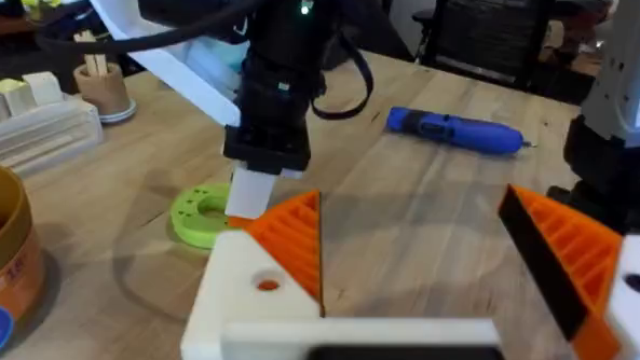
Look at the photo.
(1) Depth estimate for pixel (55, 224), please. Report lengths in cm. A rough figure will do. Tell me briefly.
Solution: In this image, the depth of pixel (55, 224) is roughly 39 cm.
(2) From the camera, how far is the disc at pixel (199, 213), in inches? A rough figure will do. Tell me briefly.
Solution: The distance from the camera to the disc at pixel (199, 213) is 16 in.
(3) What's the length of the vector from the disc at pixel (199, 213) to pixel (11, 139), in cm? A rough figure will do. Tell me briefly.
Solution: The real-world distance between the disc at pixel (199, 213) and pixel (11, 139) is approximately 24 cm.
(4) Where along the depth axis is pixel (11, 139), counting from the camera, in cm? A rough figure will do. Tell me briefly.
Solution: The depth of pixel (11, 139) is 44 cm.
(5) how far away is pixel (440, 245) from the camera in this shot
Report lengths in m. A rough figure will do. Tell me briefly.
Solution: Along the camera's viewing axis, pixel (440, 245) is 0.43 m out.
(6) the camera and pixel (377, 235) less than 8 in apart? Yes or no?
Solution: No.
